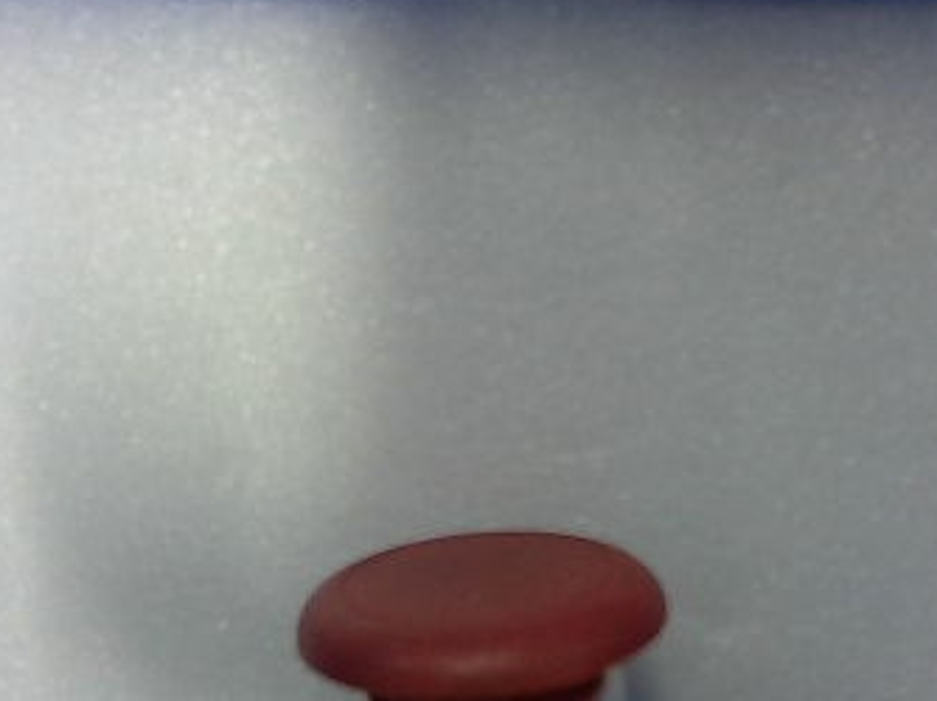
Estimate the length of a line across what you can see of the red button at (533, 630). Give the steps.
True span ≈ 3.9 cm
Opposite edges: (298, 641), (663, 624)
Span in the image = √((663 - 298)² + (641 - 624)²) = 365 px
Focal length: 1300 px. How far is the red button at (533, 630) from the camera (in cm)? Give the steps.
Depth = focal length × true span / span in the image = 1300 × 3.9 / 365 = 13.9 cm
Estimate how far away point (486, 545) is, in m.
0.155
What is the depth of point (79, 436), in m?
0.161
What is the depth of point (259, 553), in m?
0.163
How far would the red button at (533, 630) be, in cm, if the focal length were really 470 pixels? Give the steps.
Depth = focal length × true span / span in the image = 470 × 3.9 / 365 = 5.0 cm
